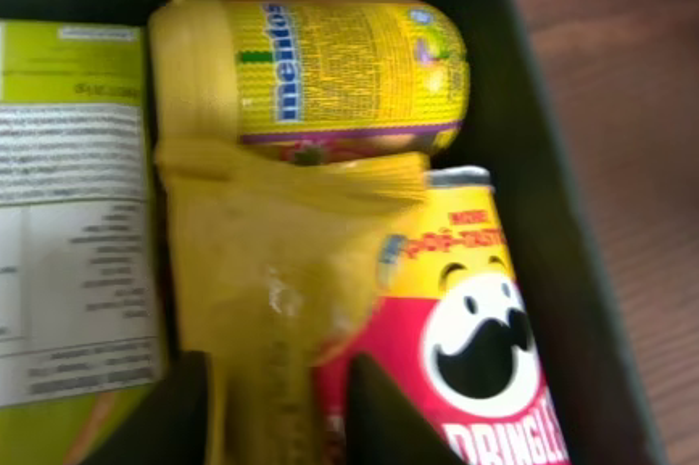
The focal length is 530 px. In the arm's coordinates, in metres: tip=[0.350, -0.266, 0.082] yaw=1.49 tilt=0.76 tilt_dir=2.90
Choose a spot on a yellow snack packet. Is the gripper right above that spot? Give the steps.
Yellow snack packet: at (281, 226)
Where the gripper would land: (269, 378)
Offset right in the image ≈ 0.001 m
Offset up in the image ≈ 0.028 m
Image right, in the arm's axes = (cos(yaw), sin(yaw)) = (cos(1.49), sin(1.49)) = (0.081, 0.997)
Image up, in the arm's axes = (-sin(yaw), cos(yaw)) = (-0.997, 0.081)
Move = offset right × image right + offset up × image up = 0.001 × (0.081, 0.997) + 0.028 × (-0.997, 0.081) = (-0.028, 0.003) m
Goal = tip + move = (0.350, -0.266) + (-0.028, 0.003) = (0.322, -0.263) m
Distance to move = √((-0.028)² + 0.003²) = 0.028 m
Lined up (within 0.02 m)? 0.028 ≥ 0.02, so no
